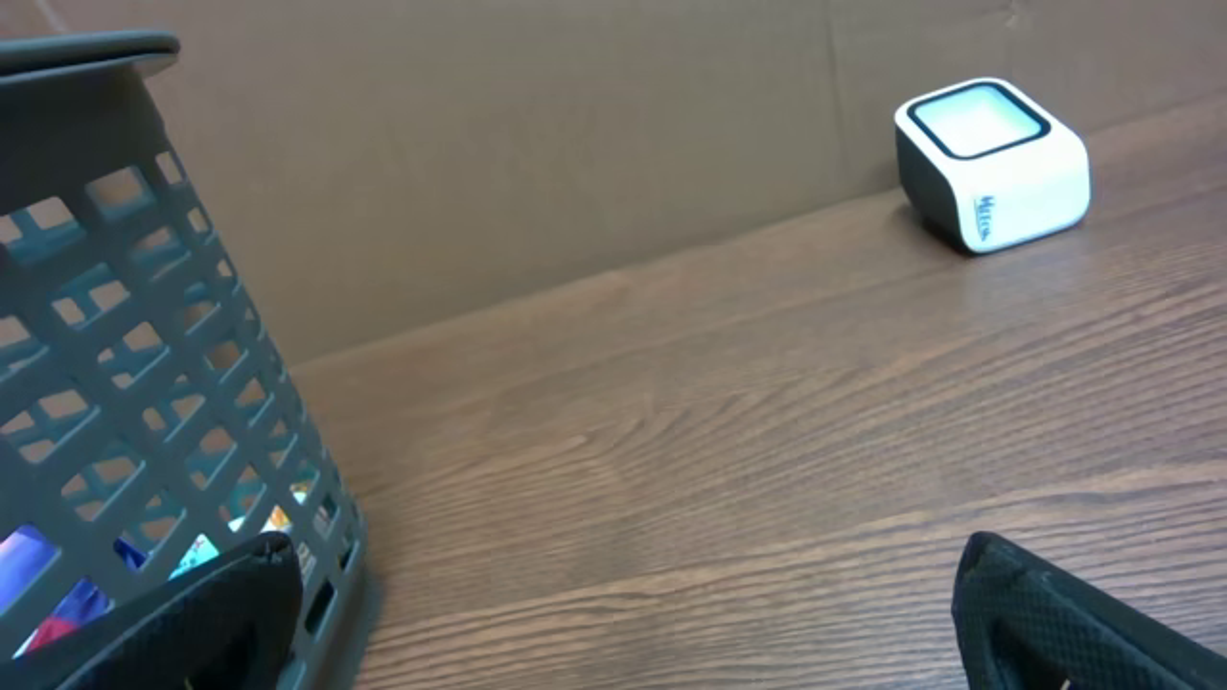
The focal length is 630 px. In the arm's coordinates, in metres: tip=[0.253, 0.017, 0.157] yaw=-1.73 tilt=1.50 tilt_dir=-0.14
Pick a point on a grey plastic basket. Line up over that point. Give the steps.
Grey plastic basket: at (160, 447)
Where the gripper would land: below the picture
Error right in the picture ~ -0.161 m
Error up in the picture ~ 0.097 m
Picture right, in the arm's axes = (cos(yaw), sin(yaw)) = (cos(-1.73), sin(-1.73)) = (-0.159, -0.987)
Picture up, in the arm's axes = (-sin(yaw), cos(yaw)) = (0.987, -0.159)
Move = error right * picture right + error up * picture up = -0.161 * (-0.159, -0.987) + 0.097 * (0.987, -0.159) = (0.121, 0.143) m
Target = tip + move = (0.253, 0.017) + (0.121, 0.143) = (0.374, 0.160) m
Length of the move = sqrt(0.121**2 + 0.143**2) = 0.187 m
Lined up already (within 0.02 m)? 0.187 >= 0.02, so no
